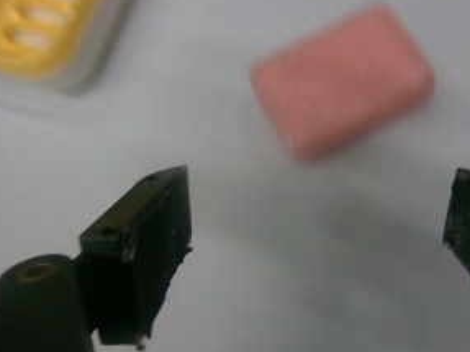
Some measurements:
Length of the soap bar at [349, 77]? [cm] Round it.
~8 centimeters
